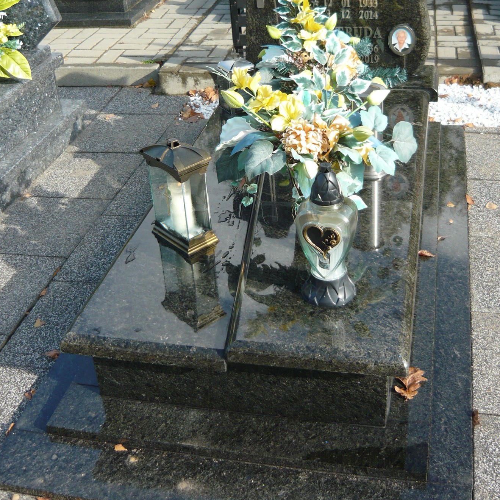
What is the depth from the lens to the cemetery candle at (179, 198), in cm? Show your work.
Edge pixels: (172, 139), (191, 257)
Physical size across the view ≈ 33.0 cm
Size in pixels = sqrt((191 - 172)^2 + (257 - 139)^2) = 120 px
Focal length ≈ 740 px
Depth = focal length * physical size / size in pixels = 740 * 33.0 / 120 = 203.5 cm
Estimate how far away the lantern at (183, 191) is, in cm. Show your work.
Edge pixels: (171, 139), (191, 257)
Physical size across the view ≈ 33.0 cm
Size in pixels = sqrt((191 - 171)^2 + (257 - 139)^2) = 120 px
Depth = focal length * physical size / size in pixels = 740 * 33.0 / 120 = 203.5 cm
